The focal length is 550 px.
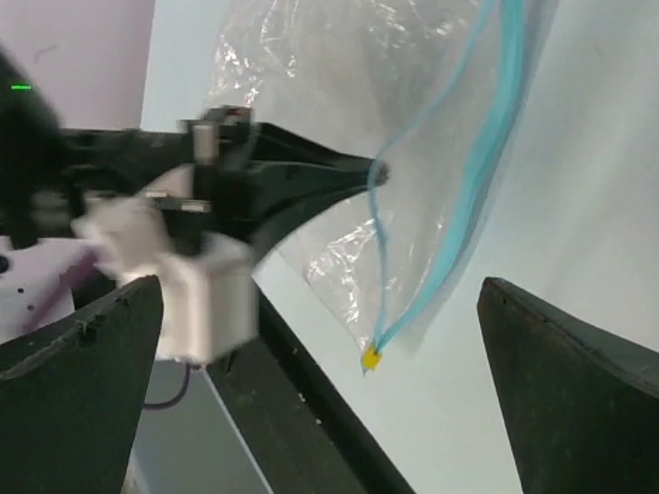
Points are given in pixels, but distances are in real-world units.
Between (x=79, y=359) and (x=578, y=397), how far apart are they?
87 millimetres

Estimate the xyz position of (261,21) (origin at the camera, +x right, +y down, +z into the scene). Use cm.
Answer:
(-6.1, -20.0, 47.9)

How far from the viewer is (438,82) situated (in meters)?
0.326

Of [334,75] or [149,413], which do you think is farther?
[149,413]

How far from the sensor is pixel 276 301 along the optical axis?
1.673 feet

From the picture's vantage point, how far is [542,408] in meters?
0.108

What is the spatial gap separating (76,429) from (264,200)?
0.169 meters

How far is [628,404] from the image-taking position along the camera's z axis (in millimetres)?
78

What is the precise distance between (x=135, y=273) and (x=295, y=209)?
4.19 inches

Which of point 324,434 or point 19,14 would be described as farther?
point 19,14

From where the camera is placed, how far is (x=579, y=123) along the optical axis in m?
0.260

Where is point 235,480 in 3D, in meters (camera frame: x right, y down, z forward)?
(-0.102, 0.254, 0.607)

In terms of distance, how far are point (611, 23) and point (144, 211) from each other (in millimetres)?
217

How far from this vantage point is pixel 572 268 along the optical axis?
272mm

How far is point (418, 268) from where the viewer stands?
357 mm

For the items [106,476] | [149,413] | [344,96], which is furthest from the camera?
[149,413]

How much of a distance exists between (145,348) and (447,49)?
0.842 feet

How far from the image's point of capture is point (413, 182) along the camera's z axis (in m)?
0.352

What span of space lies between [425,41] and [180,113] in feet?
1.295

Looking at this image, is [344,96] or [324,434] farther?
[324,434]

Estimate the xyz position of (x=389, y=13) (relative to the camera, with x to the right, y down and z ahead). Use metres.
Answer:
(0.039, -0.152, 0.352)

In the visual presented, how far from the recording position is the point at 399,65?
350 millimetres

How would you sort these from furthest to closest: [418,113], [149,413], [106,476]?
[149,413] > [418,113] > [106,476]
